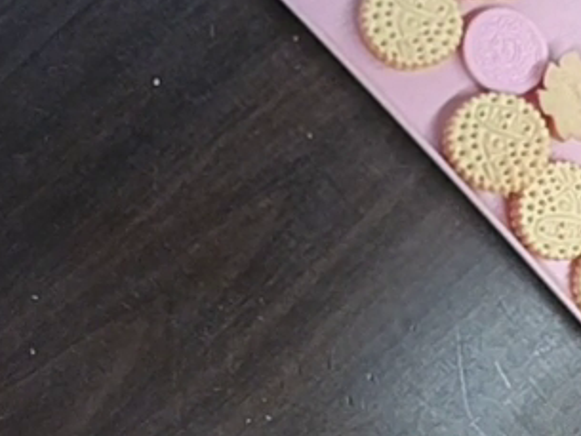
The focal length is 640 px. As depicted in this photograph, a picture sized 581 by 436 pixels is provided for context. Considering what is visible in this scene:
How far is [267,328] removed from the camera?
28.9 centimetres

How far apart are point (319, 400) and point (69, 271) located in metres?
0.129

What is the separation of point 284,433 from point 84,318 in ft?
0.347

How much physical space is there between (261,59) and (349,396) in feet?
0.529

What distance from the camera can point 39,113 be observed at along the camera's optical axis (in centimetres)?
28.9

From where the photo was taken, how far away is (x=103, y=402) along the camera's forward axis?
0.287 metres

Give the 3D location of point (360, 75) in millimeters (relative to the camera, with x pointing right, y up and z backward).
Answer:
(31, 63, -278)

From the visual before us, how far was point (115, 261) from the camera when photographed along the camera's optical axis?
288 millimetres

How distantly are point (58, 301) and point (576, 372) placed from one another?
0.827ft

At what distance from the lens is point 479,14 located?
0.284 m

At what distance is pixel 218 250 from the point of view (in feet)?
0.949

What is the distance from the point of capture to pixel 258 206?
29.0 cm

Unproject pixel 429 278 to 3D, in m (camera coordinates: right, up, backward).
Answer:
(0.064, -0.029, -0.291)

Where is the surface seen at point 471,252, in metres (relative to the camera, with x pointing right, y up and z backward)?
(0.084, -0.017, -0.292)

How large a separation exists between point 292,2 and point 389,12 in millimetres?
45

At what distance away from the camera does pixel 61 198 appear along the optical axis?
0.946 feet

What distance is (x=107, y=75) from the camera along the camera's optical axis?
0.290 meters

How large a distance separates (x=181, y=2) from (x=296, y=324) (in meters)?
0.160
